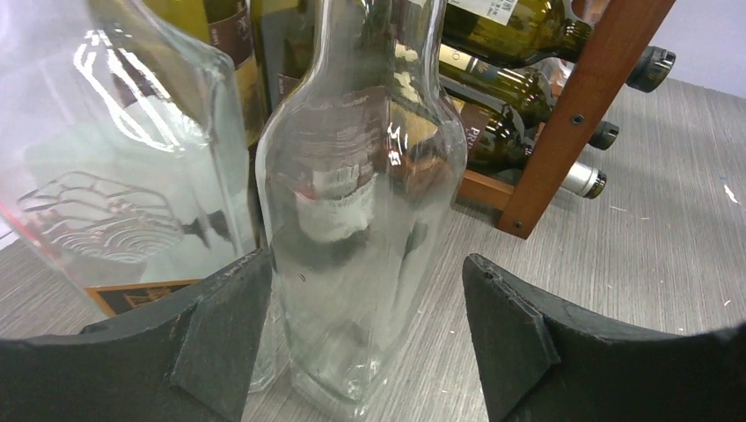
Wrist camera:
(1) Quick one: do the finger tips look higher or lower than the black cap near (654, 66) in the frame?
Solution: The finger tips are lower in the frame.
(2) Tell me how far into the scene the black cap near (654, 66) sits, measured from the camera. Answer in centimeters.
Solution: Maybe 26.3 cm.
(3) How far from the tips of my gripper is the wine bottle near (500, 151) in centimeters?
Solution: roughly 24.4 cm
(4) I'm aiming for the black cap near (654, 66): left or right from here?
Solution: Right, I think.
